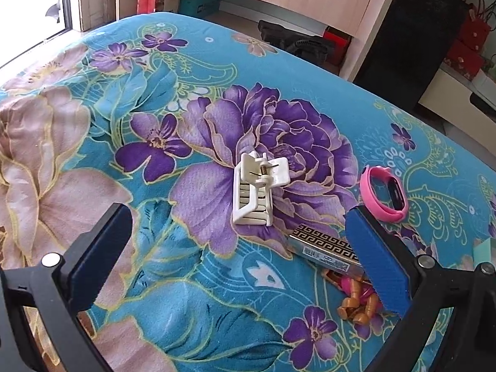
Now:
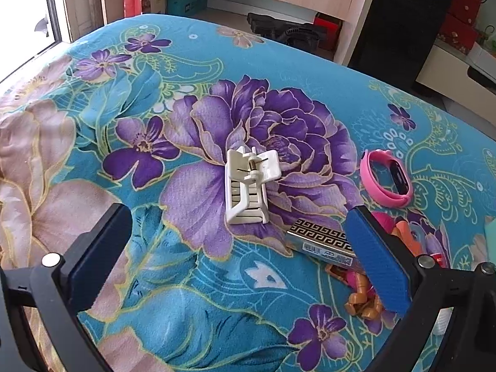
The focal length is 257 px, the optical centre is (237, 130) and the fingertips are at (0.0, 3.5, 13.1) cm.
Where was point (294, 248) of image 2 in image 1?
[294, 251]
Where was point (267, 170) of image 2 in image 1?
[276, 176]
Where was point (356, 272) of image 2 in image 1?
[351, 278]
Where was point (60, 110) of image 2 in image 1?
[75, 98]
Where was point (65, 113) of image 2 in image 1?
[80, 102]
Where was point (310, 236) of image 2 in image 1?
[311, 241]
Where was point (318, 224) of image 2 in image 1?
[318, 231]
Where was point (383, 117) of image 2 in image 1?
[385, 136]
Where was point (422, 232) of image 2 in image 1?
[414, 247]
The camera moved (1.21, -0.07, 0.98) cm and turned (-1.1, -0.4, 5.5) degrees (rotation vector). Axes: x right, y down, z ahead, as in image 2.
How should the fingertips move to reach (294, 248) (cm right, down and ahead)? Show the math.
Same point in image 1: (294, 251)
Lens distortion: too large to triangulate
Depth by eye ≈ 16.8 cm
Right of the camera ≈ 4.1 cm
Down from the camera ≈ 8.5 cm
Offset = (right, down, depth) − fingertips = (4.1, 8.5, 16.8) − (0.0, 3.5, 13.1) = (4.1, 5.0, 3.7) cm
Would the fingertips close on that exact spot? no
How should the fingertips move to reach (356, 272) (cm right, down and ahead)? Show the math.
Same point in image 1: (351, 278)
Lens distortion: too large to triangulate
Depth by eye ≈ 13.8 cm
Right of the camera ≈ 7.9 cm
Down from the camera ≈ 9.4 cm
Offset = (right, down, depth) − fingertips = (7.9, 9.4, 13.8) − (0.0, 3.5, 13.1) = (7.9, 5.9, 0.7) cm
Would the fingertips close on that exact spot? no
